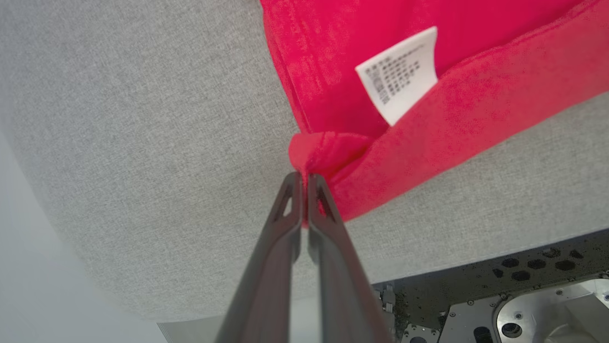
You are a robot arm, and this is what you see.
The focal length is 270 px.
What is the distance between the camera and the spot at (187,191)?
20.4 cm
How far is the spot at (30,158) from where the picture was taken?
24.1 cm
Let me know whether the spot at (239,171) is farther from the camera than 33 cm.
no
